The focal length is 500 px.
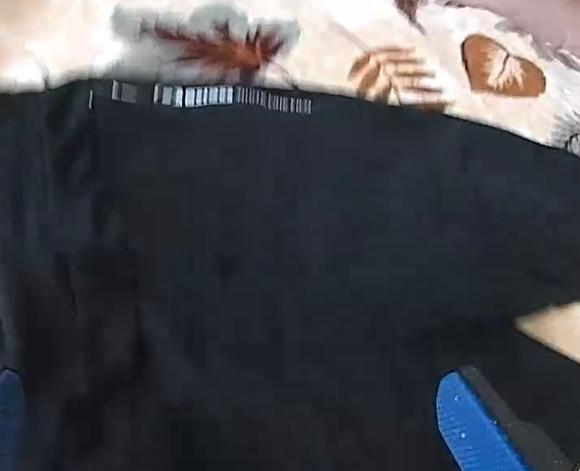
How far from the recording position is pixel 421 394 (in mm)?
244

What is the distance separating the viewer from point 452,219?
12.40 inches

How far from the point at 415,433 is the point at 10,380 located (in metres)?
0.197

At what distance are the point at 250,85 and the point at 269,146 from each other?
61 millimetres

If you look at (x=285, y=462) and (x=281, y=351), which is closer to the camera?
(x=285, y=462)

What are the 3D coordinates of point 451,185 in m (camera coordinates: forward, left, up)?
(0.336, -0.113, 0.034)

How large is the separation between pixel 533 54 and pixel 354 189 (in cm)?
42.2

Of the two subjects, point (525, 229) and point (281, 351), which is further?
point (525, 229)

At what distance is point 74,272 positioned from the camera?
8.30 inches

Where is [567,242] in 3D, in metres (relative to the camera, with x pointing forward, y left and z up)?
(0.356, -0.222, -0.007)

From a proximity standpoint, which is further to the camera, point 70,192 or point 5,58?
point 5,58

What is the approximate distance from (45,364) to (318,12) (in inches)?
14.71

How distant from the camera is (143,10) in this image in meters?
0.353

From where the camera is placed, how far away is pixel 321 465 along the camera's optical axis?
8.22 inches

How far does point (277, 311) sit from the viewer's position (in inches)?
9.48

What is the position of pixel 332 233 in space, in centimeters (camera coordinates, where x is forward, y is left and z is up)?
(27.9, -2.4, 0.1)

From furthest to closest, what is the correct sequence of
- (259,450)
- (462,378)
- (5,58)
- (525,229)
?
1. (525,229)
2. (5,58)
3. (259,450)
4. (462,378)

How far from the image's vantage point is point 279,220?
0.897 ft

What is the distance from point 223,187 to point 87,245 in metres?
0.085

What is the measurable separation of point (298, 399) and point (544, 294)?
19.5 cm

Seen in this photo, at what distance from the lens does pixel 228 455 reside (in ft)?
0.648

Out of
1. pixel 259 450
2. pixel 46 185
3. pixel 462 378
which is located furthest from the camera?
pixel 46 185

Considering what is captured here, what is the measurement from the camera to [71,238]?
0.715 ft
